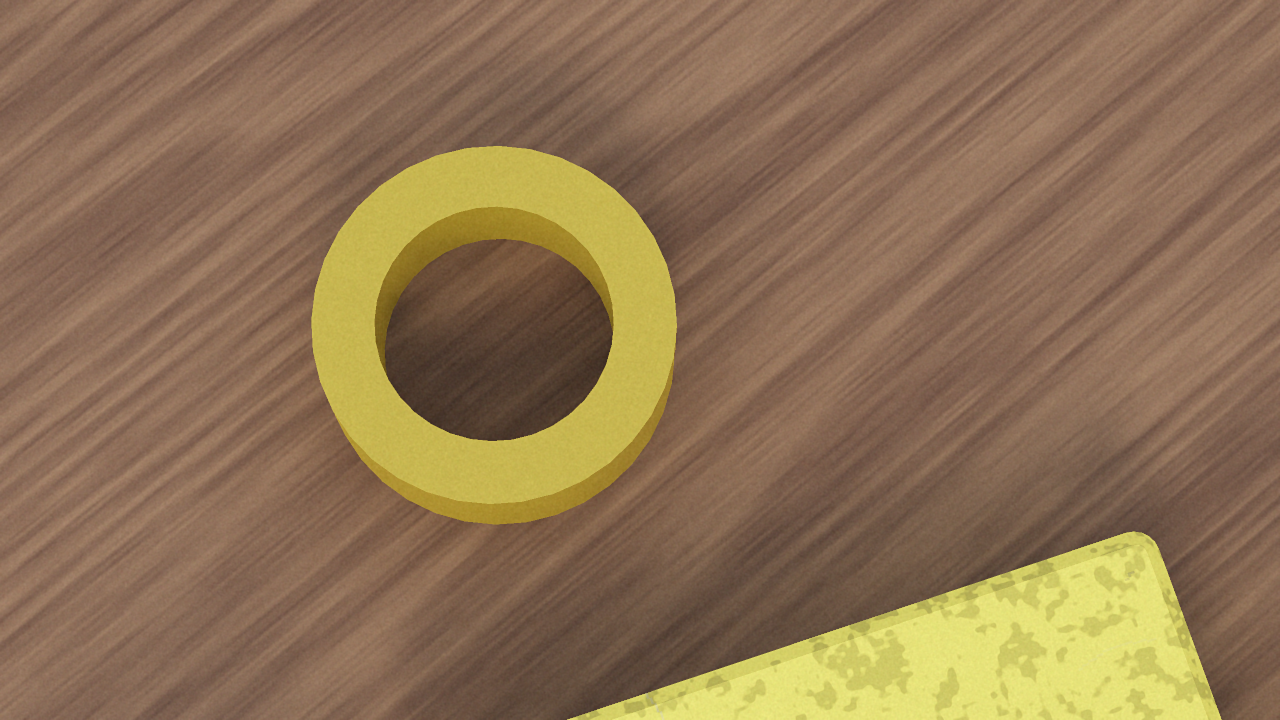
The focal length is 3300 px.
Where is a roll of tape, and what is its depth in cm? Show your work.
Position in the image: (447, 221)
Endpoints: (421, 162), (574, 506)
Size in the image = √((574 - 421)² + (506 - 162)²) = 376 px
Physical size ≈ 5.1 cm
Distance = focal length · physical size / size in the image = 3300 · 5.1 / 376 = 44.8 cm
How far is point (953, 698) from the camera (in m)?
0.42
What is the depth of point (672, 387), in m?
0.46
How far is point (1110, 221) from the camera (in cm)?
46.3
